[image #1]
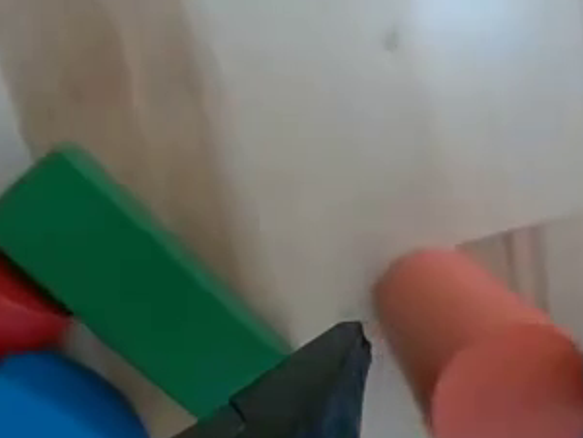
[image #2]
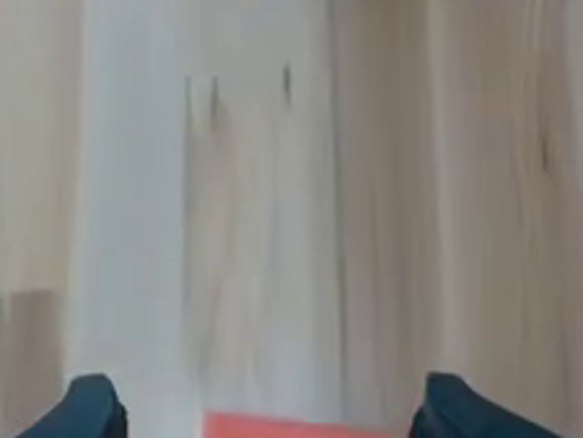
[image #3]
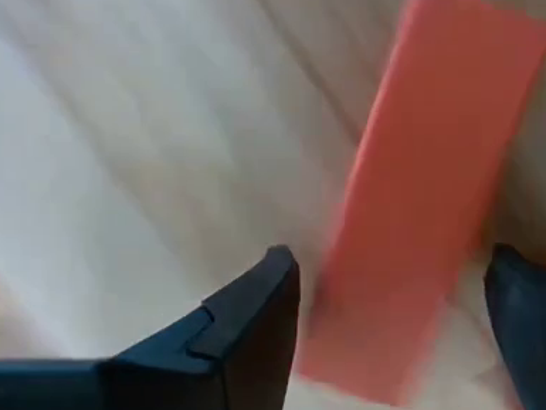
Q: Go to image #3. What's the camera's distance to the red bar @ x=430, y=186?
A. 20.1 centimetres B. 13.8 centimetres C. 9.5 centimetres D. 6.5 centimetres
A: C
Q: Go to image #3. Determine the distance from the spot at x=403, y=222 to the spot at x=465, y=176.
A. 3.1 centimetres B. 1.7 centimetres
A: B
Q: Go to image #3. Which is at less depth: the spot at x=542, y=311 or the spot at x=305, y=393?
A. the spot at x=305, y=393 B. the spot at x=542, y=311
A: B
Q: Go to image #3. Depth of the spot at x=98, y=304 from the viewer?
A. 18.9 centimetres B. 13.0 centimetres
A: B
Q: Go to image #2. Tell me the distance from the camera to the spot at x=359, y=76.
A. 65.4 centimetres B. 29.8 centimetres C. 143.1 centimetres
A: B
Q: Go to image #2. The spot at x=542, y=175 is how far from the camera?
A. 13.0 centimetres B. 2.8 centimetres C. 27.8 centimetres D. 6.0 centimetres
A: C
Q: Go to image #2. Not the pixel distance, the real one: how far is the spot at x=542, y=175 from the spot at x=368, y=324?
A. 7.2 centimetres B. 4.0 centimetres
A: A
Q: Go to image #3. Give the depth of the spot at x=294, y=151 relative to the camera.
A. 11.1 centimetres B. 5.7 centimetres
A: A
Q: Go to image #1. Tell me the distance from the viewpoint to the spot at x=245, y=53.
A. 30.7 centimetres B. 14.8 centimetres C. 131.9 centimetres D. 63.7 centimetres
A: B
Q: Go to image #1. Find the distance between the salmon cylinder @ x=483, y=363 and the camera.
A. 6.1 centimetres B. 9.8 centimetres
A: B
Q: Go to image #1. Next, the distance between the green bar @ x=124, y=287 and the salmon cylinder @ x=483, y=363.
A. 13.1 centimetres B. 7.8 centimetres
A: B
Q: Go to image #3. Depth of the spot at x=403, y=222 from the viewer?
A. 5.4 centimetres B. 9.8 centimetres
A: B
